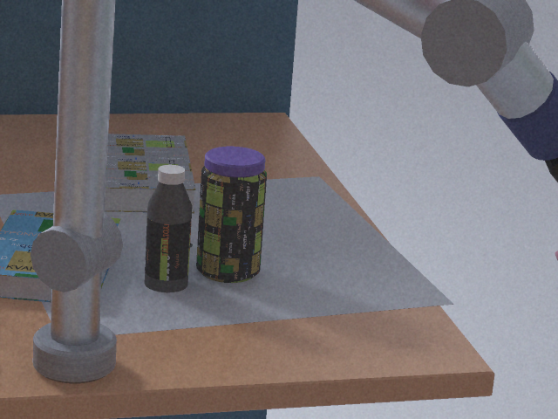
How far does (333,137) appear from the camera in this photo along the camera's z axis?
4685 millimetres

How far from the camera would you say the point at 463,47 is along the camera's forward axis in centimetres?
106.4

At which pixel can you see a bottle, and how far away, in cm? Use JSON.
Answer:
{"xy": [168, 232], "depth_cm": 169.1}

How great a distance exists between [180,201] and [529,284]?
2.16 meters

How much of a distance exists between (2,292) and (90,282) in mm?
228

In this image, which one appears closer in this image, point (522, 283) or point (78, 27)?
point (78, 27)

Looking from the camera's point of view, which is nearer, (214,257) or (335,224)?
(214,257)

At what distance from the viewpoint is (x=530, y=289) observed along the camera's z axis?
3.69 meters

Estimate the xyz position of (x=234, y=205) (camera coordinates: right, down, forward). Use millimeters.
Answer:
(-51, -4, 1714)

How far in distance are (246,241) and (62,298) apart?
1.018 ft

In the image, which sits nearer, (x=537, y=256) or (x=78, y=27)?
(x=78, y=27)

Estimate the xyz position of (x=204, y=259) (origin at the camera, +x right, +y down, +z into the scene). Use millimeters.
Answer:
(-87, 58, 1751)

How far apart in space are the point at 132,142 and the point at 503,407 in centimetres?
130.9

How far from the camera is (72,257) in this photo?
4.759 feet

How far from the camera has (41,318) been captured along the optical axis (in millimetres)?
1633

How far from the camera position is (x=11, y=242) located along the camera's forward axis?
1749 mm

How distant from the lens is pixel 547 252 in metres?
3.92

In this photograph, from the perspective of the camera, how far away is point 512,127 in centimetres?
113.6
